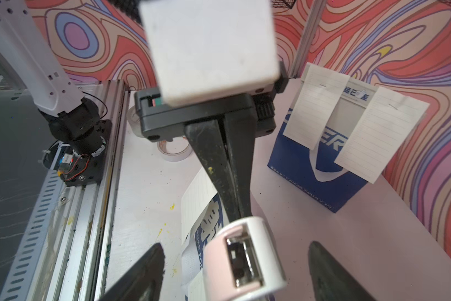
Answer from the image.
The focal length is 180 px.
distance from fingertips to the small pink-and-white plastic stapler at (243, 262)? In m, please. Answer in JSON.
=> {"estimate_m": 0.010}
